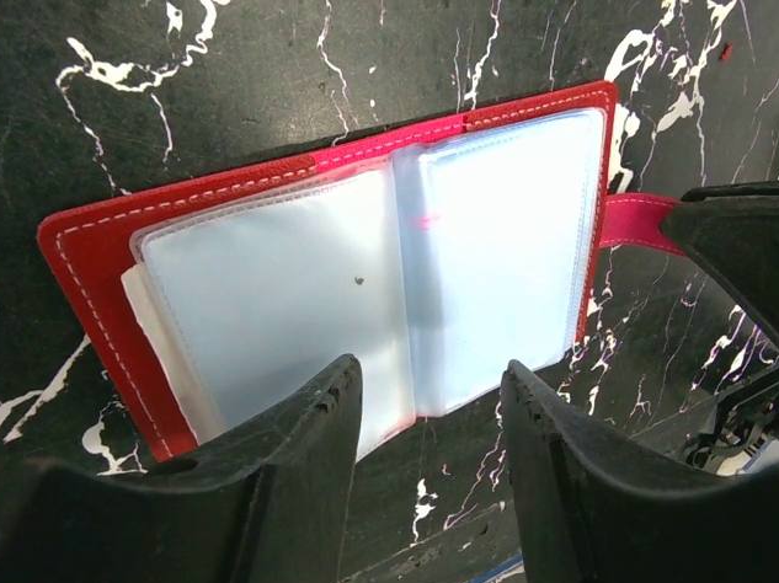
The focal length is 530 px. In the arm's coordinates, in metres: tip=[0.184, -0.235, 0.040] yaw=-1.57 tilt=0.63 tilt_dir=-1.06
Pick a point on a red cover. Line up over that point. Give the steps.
Red cover: at (86, 234)
Where the gripper would land: (399, 333)
Gap right in the picture ~ -0.068 m
Gap up in the picture ~ 0.048 m
Picture right, in the arm's axes = (cos(yaw), sin(yaw)) = (cos(-1.57), sin(-1.57)) = (0.001, -1.000)
Picture up, in the arm's axes = (-sin(yaw), cos(yaw)) = (1.000, 0.001)
Move = gap right * picture right + gap up * picture up = -0.068 * (0.001, -1.000) + 0.048 * (1.000, 0.001) = (0.048, 0.068) m
Target = tip + move = (0.184, -0.235) + (0.048, 0.068) = (0.232, -0.167) m
Length of the move = sqrt(0.048**2 + 0.068**2) = 0.083 m
Lined up already (within 0.02 m)? 0.083 >= 0.02, so no
